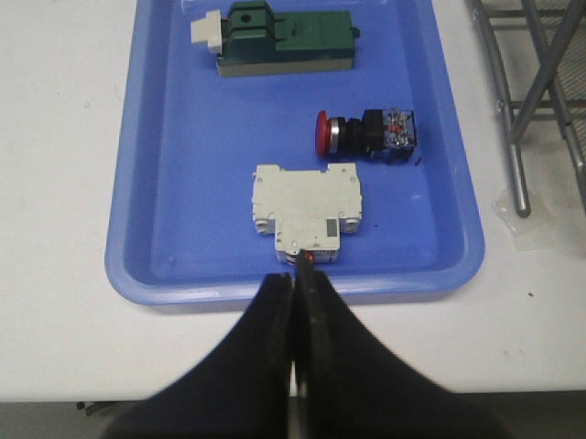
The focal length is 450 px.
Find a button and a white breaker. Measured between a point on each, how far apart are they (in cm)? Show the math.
Button: pixel (365, 133), depth ≈ 34.2 cm
White breaker: pixel (308, 208), depth ≈ 31.2 cm
Offset in the image plane ≈ 7.2 cm
Depth offset = 34.2 - 31.2 = 3.0 cm
Straight-line distance = √(offset in the image plane² + depth offset²) = √(7.2² + 3.0²) = 7.8 cm
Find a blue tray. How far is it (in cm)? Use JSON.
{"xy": [184, 155], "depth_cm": 37.1}
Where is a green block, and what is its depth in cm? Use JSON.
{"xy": [285, 41], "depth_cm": 37.8}
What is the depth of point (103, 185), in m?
0.366
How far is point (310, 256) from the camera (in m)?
0.308
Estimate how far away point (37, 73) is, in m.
0.411
